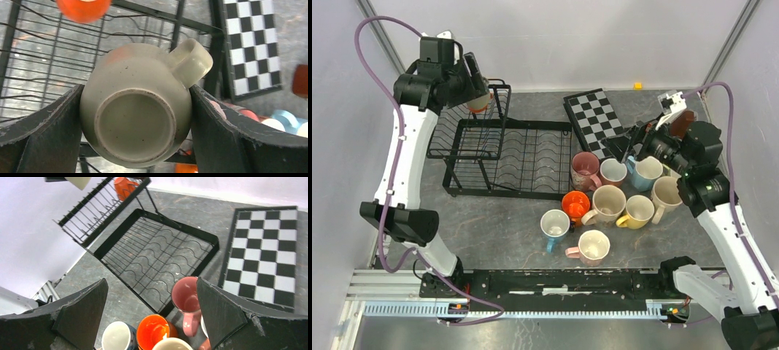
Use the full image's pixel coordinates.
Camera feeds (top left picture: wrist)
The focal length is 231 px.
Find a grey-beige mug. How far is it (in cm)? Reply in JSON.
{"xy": [137, 112], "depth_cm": 11.0}
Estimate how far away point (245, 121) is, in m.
0.085
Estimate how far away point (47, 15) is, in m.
0.436
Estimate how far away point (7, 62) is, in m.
0.419
